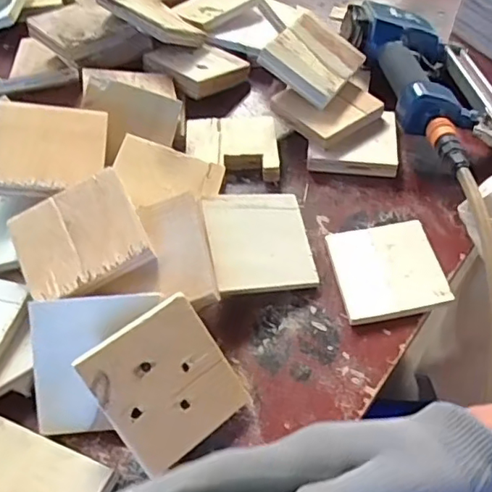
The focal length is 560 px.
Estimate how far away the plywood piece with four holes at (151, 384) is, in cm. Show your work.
Edge pixels: (122, 327), (201, 443)
Physical size ≈ 9.3 cm
Size in pixels = √((201 - 122)² + (443 - 327)²) = 140 px
Depth = focal length · physical size / size in pixels = 560 · 9.3 / 140 = 37.2 cm
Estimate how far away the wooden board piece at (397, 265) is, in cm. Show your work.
Edge pixels: (336, 282), (437, 259)
Physical size ≈ 8.9 cm
Size in pixels = √((437 - 336)² + (282 - 259)²) = 104 px
Depth = focal length · physical size / size in pixels = 560 · 8.9 / 104 = 47.9 cm
